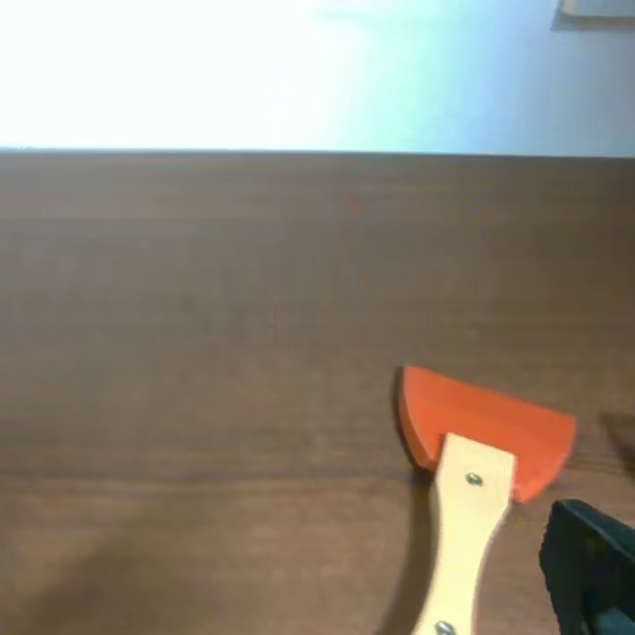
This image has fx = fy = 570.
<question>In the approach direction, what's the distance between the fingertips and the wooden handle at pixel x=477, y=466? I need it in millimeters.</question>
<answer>around 152 mm</answer>
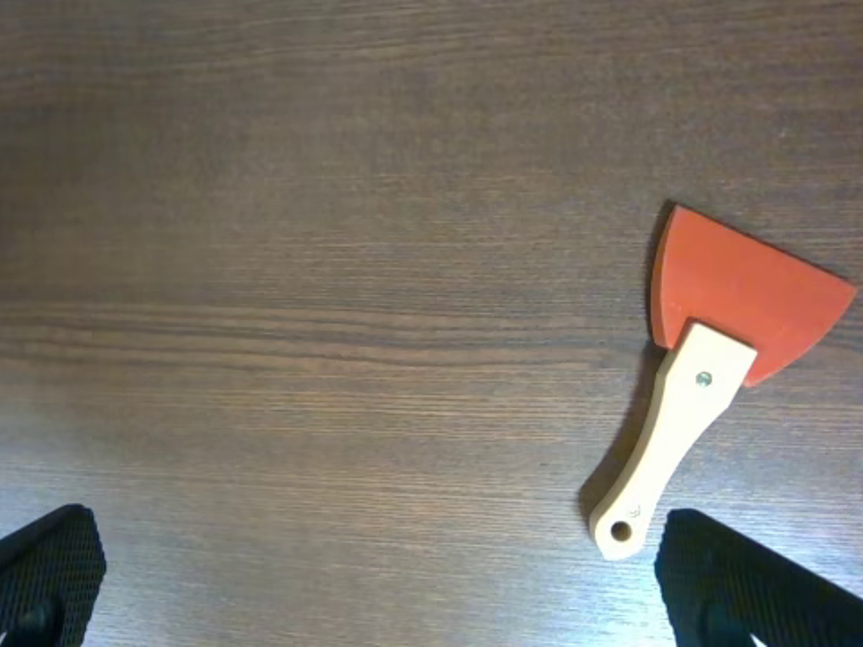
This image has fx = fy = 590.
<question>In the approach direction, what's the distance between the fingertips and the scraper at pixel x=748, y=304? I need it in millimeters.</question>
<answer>around 203 mm</answer>
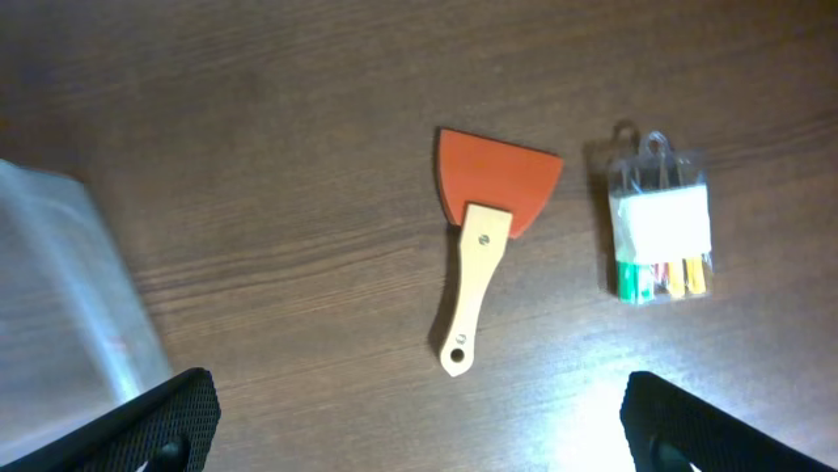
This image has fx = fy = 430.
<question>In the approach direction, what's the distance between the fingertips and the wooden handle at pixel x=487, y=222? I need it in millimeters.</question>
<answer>around 224 mm</answer>
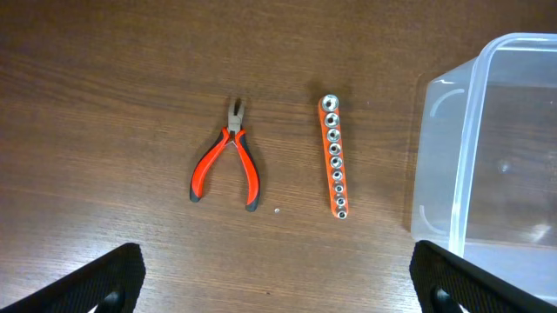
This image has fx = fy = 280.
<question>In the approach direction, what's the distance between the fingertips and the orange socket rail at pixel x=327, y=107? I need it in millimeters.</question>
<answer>around 188 mm</answer>
